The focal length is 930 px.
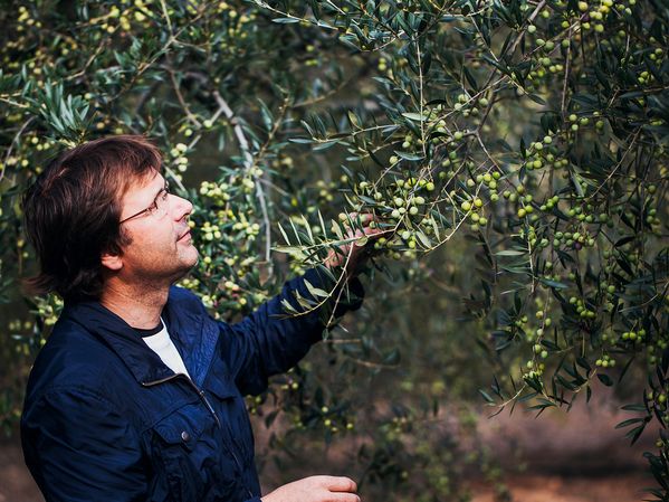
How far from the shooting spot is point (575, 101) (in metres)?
2.44

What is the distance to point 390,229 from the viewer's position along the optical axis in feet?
8.00

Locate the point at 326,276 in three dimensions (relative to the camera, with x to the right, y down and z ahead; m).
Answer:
(-0.02, 0.07, 2.67)

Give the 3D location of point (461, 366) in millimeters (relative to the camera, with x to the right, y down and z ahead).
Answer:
(863, 780, 6324)

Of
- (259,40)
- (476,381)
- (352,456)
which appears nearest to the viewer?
(259,40)

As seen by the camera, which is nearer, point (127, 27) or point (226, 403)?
point (226, 403)

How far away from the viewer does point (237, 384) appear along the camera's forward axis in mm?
2856

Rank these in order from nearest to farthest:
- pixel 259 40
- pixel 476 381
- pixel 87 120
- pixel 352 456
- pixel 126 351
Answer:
pixel 126 351
pixel 87 120
pixel 259 40
pixel 352 456
pixel 476 381

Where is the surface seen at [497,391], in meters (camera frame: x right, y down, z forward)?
(0.45, 0.39, 2.56)

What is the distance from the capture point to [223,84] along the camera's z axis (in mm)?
3772

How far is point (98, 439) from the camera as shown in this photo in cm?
219

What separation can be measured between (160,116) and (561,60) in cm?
142

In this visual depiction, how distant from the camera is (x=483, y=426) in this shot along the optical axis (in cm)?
813

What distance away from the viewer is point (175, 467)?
2285 millimetres

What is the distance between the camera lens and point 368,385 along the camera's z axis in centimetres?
450

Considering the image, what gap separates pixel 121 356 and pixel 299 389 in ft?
4.28

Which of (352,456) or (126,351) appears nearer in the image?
(126,351)

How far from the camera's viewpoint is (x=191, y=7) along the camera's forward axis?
342 centimetres

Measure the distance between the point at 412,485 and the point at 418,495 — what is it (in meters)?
0.22

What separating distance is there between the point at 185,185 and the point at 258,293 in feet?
6.66

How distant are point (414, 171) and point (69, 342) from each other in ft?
3.27

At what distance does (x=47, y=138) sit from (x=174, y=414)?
1.13 metres

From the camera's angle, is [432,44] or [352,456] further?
[352,456]
